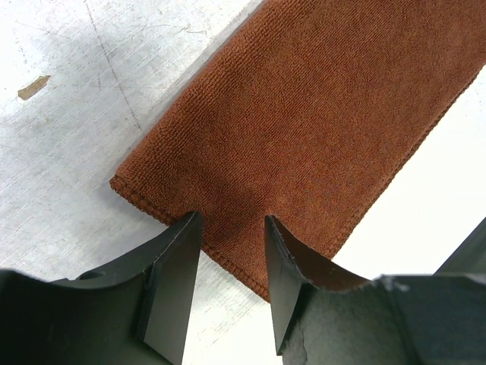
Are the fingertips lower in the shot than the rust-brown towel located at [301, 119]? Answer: Yes.
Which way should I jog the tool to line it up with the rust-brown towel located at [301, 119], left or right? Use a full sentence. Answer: For alignment with the rust-brown towel, the direction of travel is right.
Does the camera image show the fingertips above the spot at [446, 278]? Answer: Yes.
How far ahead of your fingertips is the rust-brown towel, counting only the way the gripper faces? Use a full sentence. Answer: Moving straight along its axis, the tool tip reaches the level of the rust-brown towel after 4.5cm.
